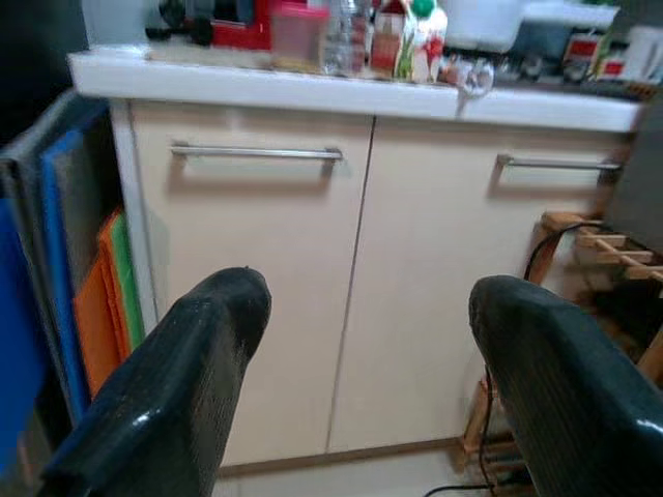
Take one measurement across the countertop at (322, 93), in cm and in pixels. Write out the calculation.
Real size ~ 70.1 cm
Endpoints: (71, 71), (632, 122)
Size in pixels = sqrt((632 - 71)**2 + (122 - 71)**2) = 563 px
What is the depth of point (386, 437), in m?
0.846
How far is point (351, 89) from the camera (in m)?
0.491
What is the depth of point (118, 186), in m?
0.565
